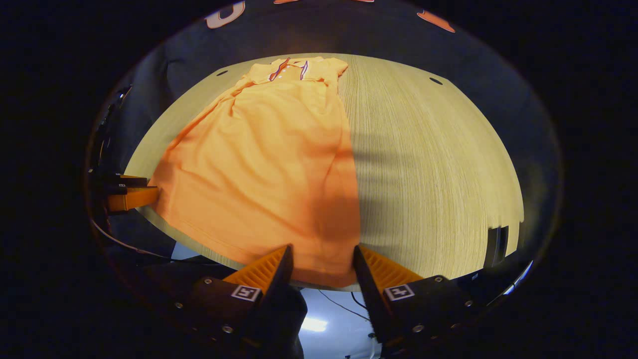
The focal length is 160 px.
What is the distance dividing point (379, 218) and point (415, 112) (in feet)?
0.748

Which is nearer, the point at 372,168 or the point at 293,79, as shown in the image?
the point at 372,168

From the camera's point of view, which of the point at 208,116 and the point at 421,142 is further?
the point at 208,116

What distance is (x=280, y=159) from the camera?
17.1 cm

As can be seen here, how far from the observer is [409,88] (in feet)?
0.898

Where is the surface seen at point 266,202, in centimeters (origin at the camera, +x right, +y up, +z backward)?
(-5.3, -2.1, -15.2)

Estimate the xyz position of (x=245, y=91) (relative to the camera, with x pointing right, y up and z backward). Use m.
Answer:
(-0.148, 0.208, -0.246)

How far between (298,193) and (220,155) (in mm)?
121

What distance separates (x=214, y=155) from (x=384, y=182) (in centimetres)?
21.3

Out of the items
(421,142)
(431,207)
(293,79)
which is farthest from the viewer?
(293,79)

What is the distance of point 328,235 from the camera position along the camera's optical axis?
0.141 m

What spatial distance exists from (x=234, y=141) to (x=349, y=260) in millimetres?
207

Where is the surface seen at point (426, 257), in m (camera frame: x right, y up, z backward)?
(0.115, -0.090, -0.127)

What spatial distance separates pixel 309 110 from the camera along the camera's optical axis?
20.7 cm

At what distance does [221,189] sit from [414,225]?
21.6cm

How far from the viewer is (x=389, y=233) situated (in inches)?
5.58

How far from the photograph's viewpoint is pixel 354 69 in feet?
1.061

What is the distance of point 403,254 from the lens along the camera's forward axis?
0.131 meters

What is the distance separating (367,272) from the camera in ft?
0.323

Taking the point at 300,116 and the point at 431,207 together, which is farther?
the point at 300,116

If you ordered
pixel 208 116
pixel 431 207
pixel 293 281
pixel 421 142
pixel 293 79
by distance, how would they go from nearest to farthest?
pixel 293 281
pixel 431 207
pixel 421 142
pixel 208 116
pixel 293 79

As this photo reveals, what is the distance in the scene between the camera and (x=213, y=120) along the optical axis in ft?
0.672

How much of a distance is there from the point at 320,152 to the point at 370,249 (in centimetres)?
12.7
